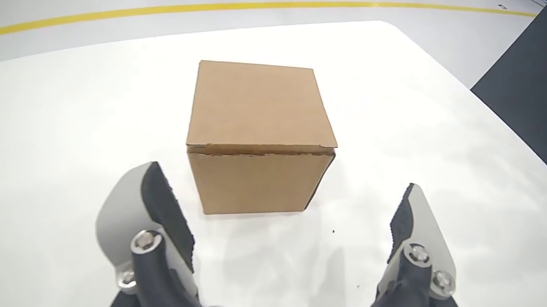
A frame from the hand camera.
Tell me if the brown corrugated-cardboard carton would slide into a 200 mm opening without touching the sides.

Yes

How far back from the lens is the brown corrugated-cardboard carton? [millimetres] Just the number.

128

